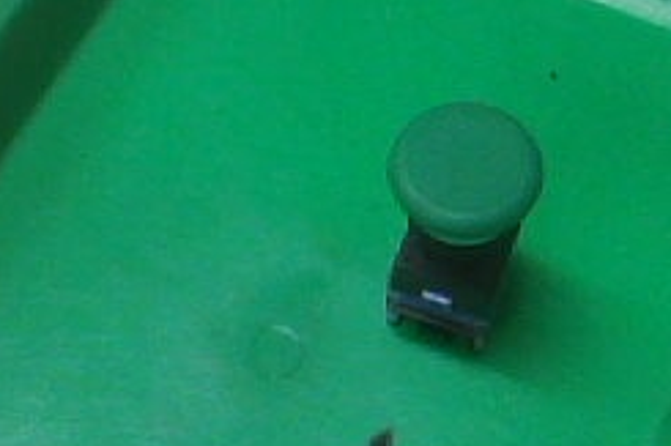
The green button @ (466, 165) is approximately 3.7 cm in width.
